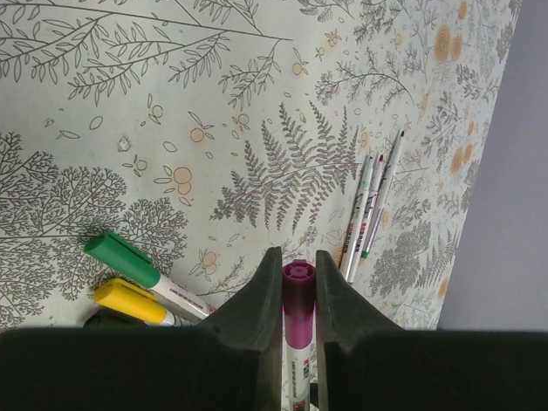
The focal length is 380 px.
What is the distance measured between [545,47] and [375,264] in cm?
46.6

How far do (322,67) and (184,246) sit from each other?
15.9 centimetres

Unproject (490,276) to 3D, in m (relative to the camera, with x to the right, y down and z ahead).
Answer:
(0.390, 0.127, 0.637)

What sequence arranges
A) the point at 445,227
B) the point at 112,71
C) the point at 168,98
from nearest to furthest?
the point at 112,71 → the point at 168,98 → the point at 445,227

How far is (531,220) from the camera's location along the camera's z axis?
0.58 metres

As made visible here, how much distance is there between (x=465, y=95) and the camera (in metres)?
0.47

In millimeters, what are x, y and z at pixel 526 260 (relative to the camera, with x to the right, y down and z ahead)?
(427, 93, 592)

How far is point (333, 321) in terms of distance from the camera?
77 millimetres

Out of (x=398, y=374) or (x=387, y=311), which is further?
(x=387, y=311)

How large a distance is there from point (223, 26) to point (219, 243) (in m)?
0.13

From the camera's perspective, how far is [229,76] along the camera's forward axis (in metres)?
0.22

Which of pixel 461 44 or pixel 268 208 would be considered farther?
pixel 461 44

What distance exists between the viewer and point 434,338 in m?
0.03

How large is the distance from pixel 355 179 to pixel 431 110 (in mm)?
153

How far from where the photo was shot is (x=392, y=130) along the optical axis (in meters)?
0.36

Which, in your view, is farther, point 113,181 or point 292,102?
point 292,102

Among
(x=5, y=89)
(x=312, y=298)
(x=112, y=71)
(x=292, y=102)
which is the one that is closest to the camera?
(x=312, y=298)

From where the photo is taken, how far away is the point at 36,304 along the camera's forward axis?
181 millimetres

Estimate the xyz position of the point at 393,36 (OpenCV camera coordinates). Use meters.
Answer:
(0.106, -0.150, 0.323)

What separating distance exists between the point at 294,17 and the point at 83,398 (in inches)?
9.92

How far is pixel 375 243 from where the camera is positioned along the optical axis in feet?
1.33

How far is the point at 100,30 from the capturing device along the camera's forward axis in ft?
0.56

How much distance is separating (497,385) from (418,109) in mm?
406
